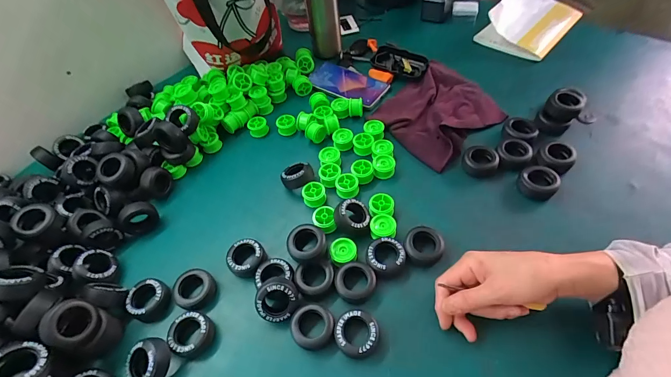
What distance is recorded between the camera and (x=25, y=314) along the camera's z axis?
0.345 meters

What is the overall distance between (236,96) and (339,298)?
38.5 centimetres

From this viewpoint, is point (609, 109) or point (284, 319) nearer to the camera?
point (284, 319)

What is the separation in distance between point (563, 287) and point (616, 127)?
354mm

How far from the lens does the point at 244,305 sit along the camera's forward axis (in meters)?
0.412

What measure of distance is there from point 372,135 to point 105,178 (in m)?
0.403

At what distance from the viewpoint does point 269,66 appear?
62.2cm

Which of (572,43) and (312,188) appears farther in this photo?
(572,43)

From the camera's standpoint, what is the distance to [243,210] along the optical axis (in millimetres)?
524

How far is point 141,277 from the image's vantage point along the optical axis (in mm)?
459

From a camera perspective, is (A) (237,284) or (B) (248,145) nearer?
(A) (237,284)

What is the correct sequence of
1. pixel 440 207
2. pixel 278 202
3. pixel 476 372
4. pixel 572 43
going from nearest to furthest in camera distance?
pixel 476 372, pixel 440 207, pixel 278 202, pixel 572 43

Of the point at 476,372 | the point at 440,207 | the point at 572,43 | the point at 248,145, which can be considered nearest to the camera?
the point at 476,372

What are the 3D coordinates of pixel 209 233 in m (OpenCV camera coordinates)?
(-0.188, 0.067, 0.498)

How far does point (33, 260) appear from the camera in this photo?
1.484ft

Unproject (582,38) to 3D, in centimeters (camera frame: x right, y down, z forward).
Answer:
(49.2, -29.9, 66.6)

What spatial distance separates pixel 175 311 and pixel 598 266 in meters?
0.482

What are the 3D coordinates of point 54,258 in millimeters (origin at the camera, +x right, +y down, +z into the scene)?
(-365, 90, 433)

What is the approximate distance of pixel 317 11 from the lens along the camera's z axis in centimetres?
62.1

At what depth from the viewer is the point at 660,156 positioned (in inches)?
19.02

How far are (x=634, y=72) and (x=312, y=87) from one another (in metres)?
0.584

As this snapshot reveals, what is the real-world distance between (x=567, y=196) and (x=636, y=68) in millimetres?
356

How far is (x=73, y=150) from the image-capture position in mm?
568
